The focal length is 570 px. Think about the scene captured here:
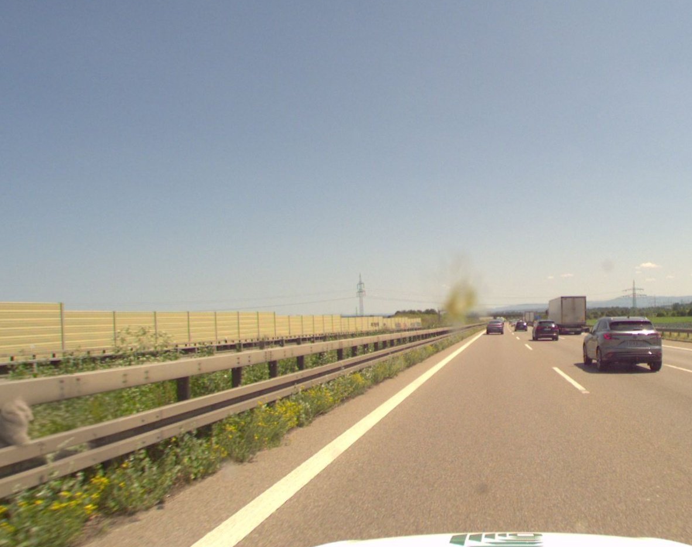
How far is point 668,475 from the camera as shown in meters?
4.81

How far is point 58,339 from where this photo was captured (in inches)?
1640

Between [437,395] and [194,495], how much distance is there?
6868 mm

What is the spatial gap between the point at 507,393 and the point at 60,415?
26.1 ft

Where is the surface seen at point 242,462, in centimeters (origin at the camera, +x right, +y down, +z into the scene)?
(-108, 209, 667)

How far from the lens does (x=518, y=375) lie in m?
15.2

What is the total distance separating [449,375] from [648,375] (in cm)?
553

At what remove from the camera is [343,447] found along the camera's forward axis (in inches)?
280

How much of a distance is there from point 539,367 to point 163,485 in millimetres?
14156

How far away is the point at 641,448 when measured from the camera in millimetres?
5933

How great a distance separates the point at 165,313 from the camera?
2093 inches

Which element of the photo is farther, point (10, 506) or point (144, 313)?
point (144, 313)

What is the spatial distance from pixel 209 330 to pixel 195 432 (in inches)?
2166

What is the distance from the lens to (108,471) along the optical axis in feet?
17.5

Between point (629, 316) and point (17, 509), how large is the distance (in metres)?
14.1

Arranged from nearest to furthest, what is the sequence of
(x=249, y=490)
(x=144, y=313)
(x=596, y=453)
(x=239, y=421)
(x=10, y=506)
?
(x=10, y=506), (x=249, y=490), (x=596, y=453), (x=239, y=421), (x=144, y=313)

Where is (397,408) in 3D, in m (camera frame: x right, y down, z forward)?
(0.95, 2.36, 10.01)

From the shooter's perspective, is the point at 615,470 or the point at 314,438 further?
the point at 314,438

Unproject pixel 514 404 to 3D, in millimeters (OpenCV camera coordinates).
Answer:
(3014, 2311, 9653)

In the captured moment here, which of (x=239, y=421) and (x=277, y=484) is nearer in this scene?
(x=277, y=484)

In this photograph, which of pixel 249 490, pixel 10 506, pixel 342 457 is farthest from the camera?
pixel 342 457

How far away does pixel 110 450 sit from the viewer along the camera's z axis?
5.23 m

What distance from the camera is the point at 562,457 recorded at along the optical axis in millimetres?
5867
